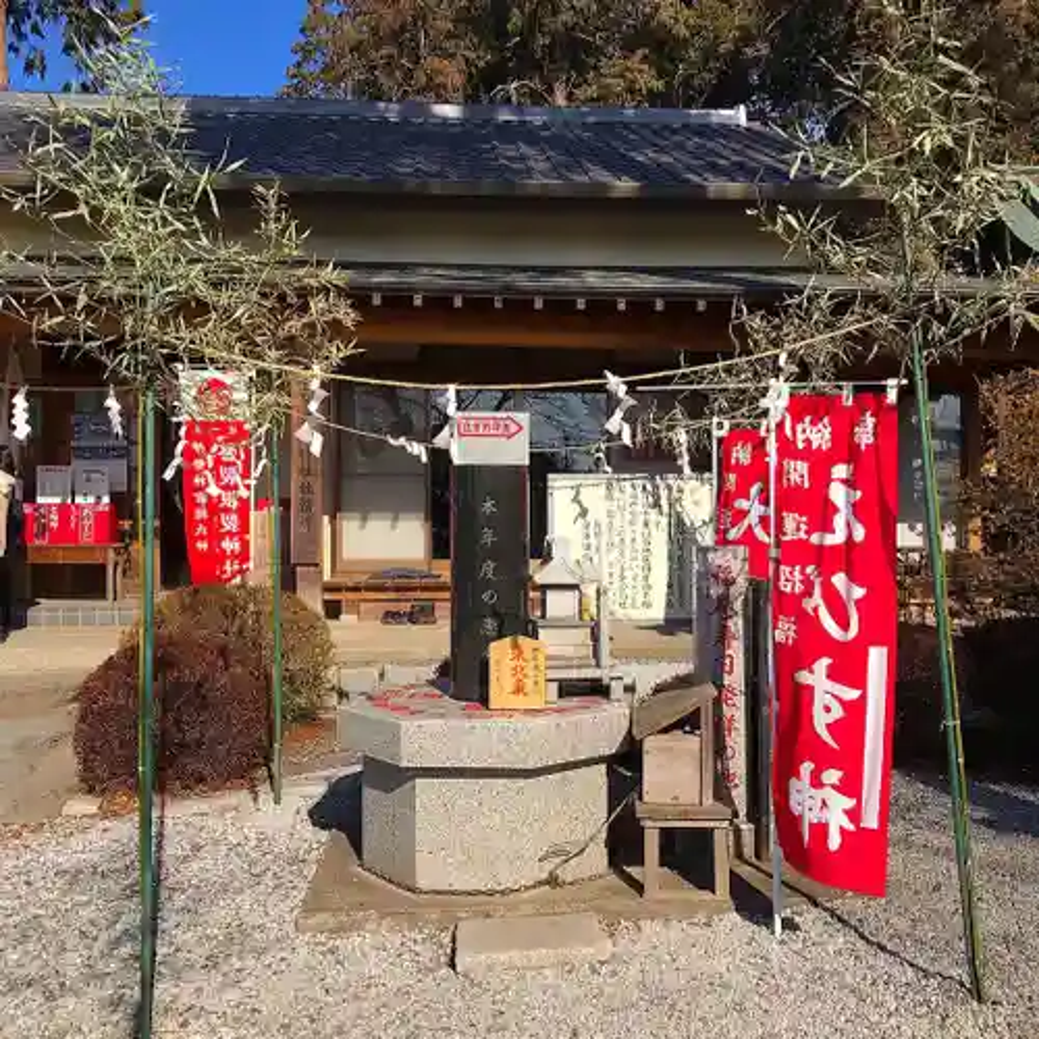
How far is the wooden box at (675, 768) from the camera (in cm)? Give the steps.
Edges: (674, 730), (674, 806)
Physical size ≈ 32.0 cm
Size in pixels = 806 − 730 = 76 px
Focal length ≈ 1070 px
Distance = focal length × physical size / size in pixels = 1070 × 32.0 / 76 = 450.5 cm
